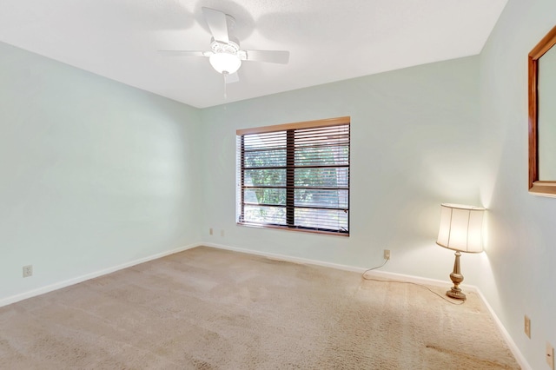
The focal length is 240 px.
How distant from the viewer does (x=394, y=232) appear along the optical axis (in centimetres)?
290

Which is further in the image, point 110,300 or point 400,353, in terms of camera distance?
point 110,300

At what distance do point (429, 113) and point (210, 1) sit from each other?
2.50 m

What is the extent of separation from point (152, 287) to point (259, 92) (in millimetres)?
2997

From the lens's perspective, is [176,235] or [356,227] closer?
[356,227]

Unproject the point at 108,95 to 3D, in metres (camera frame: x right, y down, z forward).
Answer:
(-2.25, -1.19, 3.11)

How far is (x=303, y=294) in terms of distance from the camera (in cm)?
252

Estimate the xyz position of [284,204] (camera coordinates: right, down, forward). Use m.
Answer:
(0.10, 0.31, 3.76)

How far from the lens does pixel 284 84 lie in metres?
3.33

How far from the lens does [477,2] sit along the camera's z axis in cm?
178

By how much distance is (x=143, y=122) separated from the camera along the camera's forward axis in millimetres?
3551

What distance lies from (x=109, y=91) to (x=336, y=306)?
380 cm

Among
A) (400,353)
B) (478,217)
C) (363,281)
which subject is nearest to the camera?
(400,353)

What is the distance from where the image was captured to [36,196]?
8.29 feet

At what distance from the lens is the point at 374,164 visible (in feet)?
9.84

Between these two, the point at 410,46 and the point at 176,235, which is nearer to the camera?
the point at 410,46

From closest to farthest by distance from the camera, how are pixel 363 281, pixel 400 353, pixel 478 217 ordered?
pixel 400 353 → pixel 478 217 → pixel 363 281

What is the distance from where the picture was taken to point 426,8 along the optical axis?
6.03 ft

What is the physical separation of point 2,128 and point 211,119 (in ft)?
8.63

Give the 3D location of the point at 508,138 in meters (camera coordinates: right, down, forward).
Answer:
(1.75, -0.35, 1.79)

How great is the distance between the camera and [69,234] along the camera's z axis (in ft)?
9.10

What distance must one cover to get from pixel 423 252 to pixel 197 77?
3.54 meters

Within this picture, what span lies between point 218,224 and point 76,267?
6.58 ft
